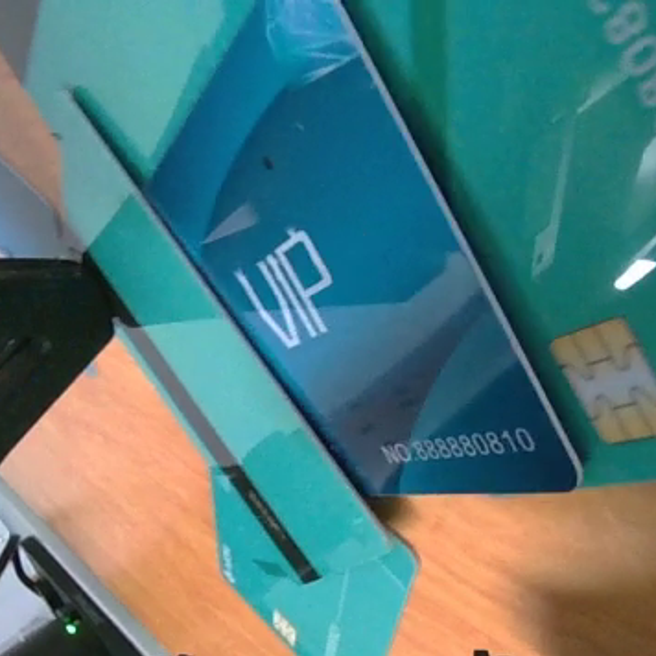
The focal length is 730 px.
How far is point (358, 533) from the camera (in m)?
0.116
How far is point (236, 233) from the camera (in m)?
0.092
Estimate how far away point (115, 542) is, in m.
0.298
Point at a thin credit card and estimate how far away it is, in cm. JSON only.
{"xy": [293, 185], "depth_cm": 7.8}
